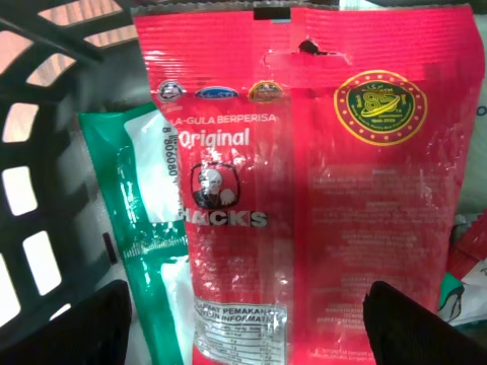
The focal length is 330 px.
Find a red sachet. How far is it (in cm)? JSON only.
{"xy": [322, 125], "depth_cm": 10.8}
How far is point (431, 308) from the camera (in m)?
0.122
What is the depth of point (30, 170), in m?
0.138
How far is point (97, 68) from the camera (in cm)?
13.7
